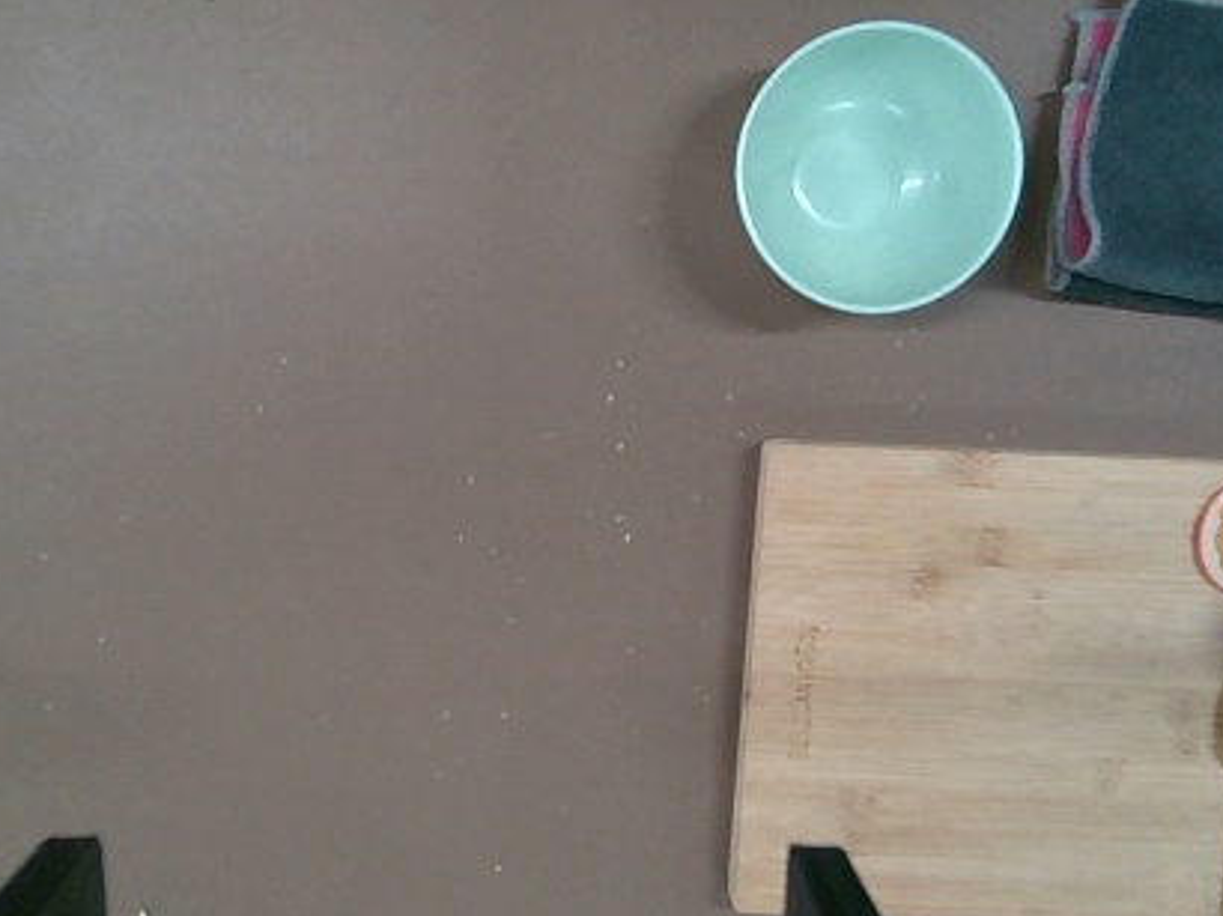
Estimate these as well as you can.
[INFO] the blue bowl seen at column 878, row 147 physical width: 11.9 centimeters.
[INFO] the blue bowl seen at column 878, row 147 z-depth: 51.9 centimeters.
[INFO] the wooden cutting board seen at column 985, row 669 depth value: 55.6 centimeters.
